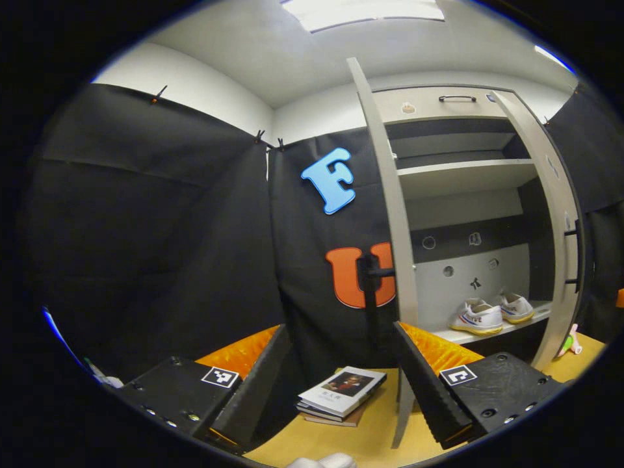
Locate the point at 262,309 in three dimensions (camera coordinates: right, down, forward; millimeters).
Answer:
(-231, 375, 855)

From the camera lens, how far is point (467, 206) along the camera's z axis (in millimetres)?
524

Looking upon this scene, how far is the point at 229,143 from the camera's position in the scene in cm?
86.1

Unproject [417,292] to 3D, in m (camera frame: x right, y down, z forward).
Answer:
(0.328, 0.212, 0.572)

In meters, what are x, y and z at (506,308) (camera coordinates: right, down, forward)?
(0.464, 0.212, 0.305)

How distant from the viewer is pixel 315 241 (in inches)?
38.74

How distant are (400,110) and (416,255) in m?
0.485

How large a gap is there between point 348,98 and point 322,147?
80.9 cm

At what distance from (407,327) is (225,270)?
29.60 inches

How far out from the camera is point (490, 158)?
1.580 feet

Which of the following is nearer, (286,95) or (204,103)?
(204,103)

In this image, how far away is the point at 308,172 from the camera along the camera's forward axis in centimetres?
103.3

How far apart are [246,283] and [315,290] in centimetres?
32.4

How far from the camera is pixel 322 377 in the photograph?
0.895 m

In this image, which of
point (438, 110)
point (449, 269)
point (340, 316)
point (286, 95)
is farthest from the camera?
point (286, 95)

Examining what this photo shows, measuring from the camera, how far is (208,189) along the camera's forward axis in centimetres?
75.1

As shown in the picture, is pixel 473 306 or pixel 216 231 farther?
pixel 216 231

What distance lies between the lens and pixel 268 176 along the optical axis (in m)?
1.063

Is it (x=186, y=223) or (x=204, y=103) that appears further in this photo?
(x=204, y=103)

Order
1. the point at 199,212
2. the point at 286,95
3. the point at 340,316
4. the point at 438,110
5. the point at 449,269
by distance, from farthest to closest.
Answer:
the point at 286,95 > the point at 340,316 > the point at 199,212 > the point at 449,269 > the point at 438,110

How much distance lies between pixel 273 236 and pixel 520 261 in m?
1.077

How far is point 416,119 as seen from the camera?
389mm

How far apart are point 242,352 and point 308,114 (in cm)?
180.8
